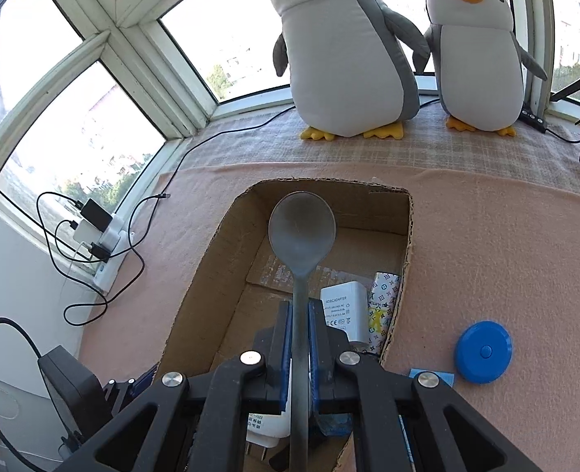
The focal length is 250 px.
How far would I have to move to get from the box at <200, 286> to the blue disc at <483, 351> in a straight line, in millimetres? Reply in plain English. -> Straight-line distance, the box at <200, 286> to the blue disc at <483, 351>: 244 mm.
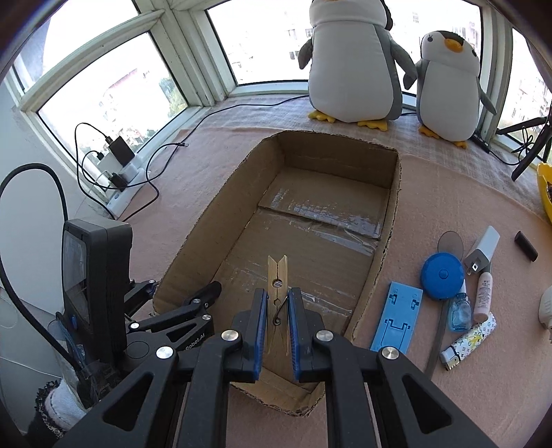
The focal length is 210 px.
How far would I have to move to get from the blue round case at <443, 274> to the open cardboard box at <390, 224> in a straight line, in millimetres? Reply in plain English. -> Straight-line distance, the blue round case at <443, 274> to the open cardboard box at <390, 224>: 84 mm.
